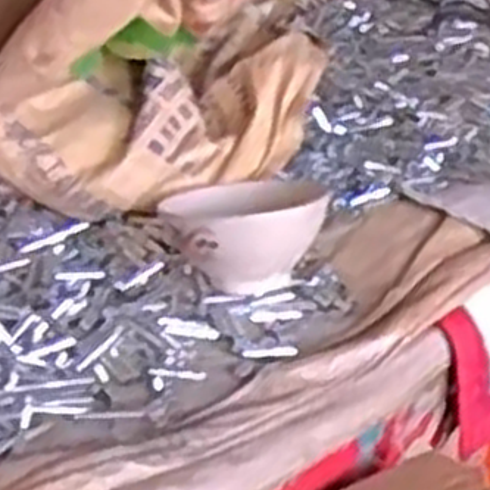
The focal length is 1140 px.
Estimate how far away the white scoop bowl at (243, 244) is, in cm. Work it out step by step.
Edges: (158, 216), (330, 195)
True span ≈ 14.9 cm
Span in the image = √((330 - 158)² + (216 - 195)²) = 173 px
Depth = focal length × true span / span in the image = 1140 × 14.9 / 173 = 98.2 cm
